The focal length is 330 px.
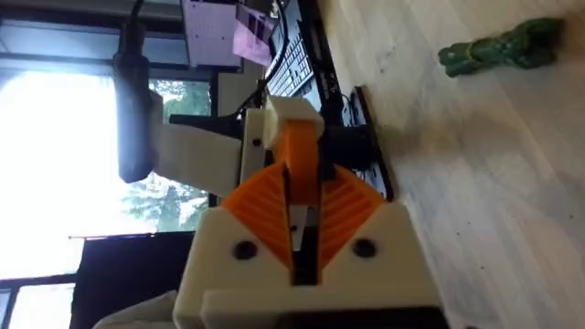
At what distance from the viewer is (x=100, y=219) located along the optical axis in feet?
8.402

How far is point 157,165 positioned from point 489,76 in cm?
31.5

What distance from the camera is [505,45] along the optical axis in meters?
0.234

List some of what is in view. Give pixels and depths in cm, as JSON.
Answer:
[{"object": "vegetable", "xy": [502, 47], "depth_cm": 23.6}]

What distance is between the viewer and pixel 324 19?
73.4cm

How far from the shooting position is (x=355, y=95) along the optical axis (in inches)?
21.38

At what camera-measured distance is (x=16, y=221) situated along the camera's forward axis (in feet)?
7.882

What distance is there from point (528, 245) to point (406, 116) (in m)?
0.204

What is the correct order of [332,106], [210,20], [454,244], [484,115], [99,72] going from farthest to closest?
1. [99,72]
2. [210,20]
3. [332,106]
4. [454,244]
5. [484,115]

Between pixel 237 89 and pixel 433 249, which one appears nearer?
pixel 433 249

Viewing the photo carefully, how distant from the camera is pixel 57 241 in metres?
2.447

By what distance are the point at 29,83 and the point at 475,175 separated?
3.284 m

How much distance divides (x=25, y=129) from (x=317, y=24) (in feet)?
9.045

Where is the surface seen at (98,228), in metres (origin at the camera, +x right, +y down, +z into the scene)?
(-1.509, 0.520, 2.545)

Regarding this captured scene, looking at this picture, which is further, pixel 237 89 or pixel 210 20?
pixel 237 89

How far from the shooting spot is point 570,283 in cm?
21.6

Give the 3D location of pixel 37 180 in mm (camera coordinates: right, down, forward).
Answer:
(-1928, 154, 2492)

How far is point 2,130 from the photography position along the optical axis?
2.499 meters
